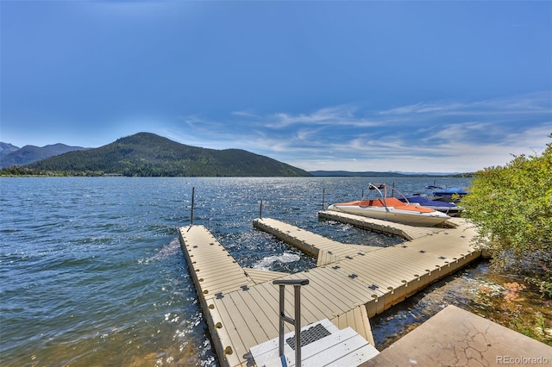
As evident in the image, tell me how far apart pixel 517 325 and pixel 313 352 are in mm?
4939

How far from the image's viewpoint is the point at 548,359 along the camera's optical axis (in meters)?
2.03

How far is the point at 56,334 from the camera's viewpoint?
5.25 m

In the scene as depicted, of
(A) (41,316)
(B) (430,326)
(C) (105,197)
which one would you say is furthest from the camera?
(C) (105,197)

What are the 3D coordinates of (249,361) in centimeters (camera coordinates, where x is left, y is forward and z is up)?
(42, 350, -283)

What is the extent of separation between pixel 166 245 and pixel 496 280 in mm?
13403

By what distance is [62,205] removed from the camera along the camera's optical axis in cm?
2486

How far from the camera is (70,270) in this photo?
8.55 m

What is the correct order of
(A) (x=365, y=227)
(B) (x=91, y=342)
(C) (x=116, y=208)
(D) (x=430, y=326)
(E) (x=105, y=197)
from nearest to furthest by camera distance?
(D) (x=430, y=326), (B) (x=91, y=342), (A) (x=365, y=227), (C) (x=116, y=208), (E) (x=105, y=197)

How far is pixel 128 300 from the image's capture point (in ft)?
21.6

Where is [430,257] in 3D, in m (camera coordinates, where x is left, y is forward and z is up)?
(-5.52, 7.84, -2.63)

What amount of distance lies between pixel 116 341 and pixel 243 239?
26.5ft

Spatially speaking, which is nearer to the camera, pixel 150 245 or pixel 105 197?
pixel 150 245

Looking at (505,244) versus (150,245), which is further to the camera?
(150,245)

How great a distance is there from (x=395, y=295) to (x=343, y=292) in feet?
4.56

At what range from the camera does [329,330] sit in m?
3.14

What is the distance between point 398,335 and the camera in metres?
4.62

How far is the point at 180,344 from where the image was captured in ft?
15.6

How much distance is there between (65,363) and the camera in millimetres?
4422

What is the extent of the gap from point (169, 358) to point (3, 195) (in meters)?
51.2

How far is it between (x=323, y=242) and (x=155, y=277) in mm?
6927

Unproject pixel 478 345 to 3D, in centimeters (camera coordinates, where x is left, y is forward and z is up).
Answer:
(-213, 232, -170)

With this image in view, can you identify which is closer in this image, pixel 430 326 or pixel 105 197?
pixel 430 326
